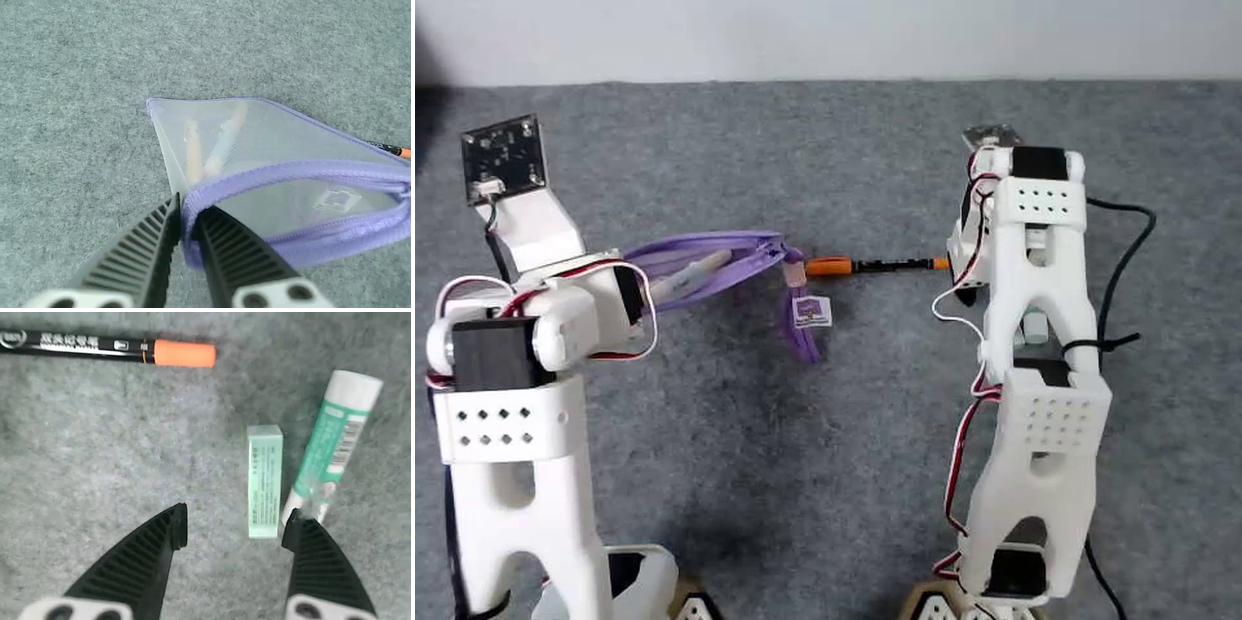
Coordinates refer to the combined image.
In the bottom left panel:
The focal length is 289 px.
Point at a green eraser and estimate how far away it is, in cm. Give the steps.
Location: (264, 480)
Edges: (265, 425), (266, 538)
Size in the image = sqrt((266 - 265)^2 + (538 - 425)^2) = 113 px
Real size ≈ 6.2 cm
Depth = focal length * real size / size in the image = 289 * 6.2 / 113 = 15.9 cm
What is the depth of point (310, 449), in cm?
14.2
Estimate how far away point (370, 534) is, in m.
0.181
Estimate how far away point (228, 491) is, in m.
0.170
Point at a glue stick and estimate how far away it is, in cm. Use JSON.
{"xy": [330, 439], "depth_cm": 13.5}
